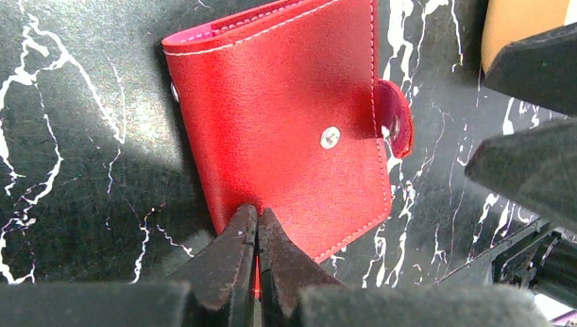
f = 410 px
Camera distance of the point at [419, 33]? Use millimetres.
Approximately 204 millimetres.
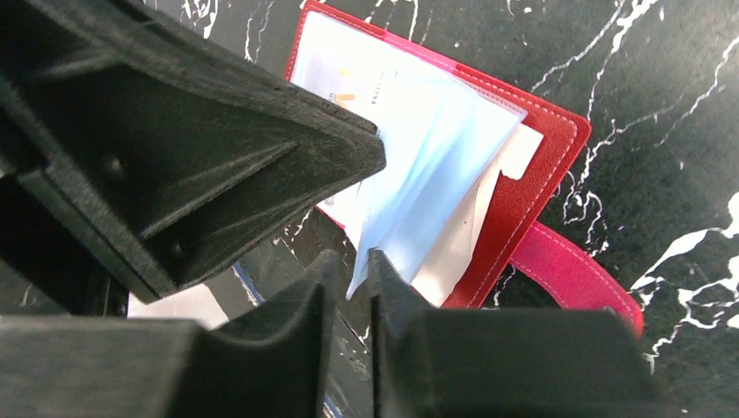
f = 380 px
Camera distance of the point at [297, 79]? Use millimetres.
Approximately 206 millimetres.
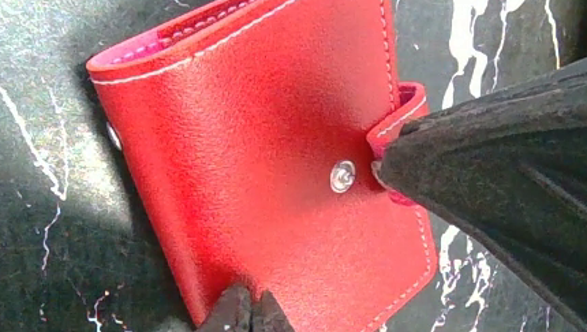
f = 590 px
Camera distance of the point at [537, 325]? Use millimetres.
Approximately 279 millimetres.
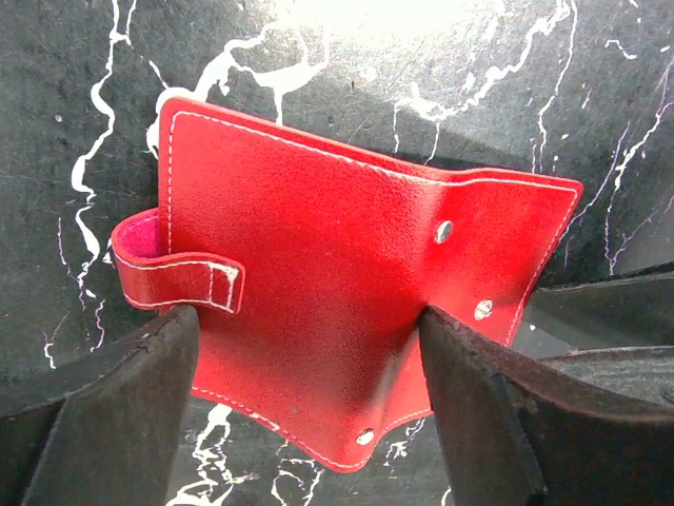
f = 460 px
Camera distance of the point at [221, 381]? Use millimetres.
Approximately 150 millimetres.
